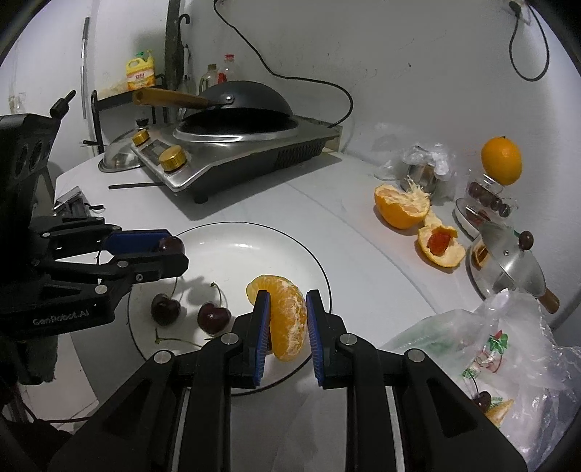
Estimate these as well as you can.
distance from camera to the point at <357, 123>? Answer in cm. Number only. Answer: 53.1
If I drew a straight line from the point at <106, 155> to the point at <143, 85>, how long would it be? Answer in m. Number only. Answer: 0.529
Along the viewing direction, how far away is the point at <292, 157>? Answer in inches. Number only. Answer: 16.9
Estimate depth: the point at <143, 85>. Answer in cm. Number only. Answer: 68.4
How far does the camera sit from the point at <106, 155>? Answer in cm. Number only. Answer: 46.0
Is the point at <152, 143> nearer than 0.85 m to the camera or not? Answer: Yes
